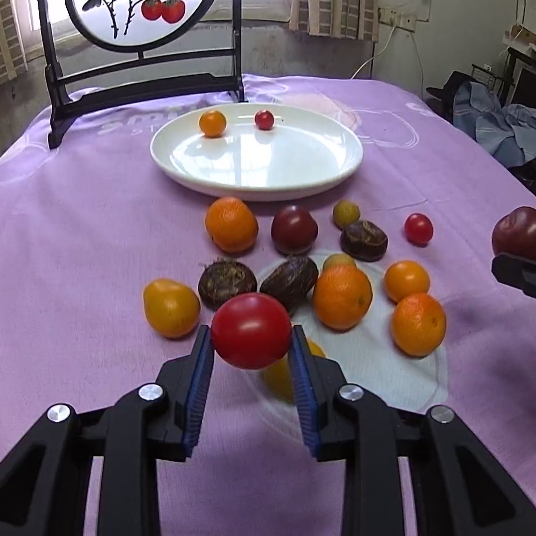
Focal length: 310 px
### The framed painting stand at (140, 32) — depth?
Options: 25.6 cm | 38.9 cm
38.9 cm

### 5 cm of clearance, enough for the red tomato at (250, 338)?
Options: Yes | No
Yes

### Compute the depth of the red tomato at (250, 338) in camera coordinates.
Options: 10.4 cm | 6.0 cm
10.4 cm

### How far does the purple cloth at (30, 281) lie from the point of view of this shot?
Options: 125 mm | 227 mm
227 mm

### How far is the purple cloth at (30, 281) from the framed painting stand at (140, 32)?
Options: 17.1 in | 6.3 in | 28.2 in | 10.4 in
17.1 in

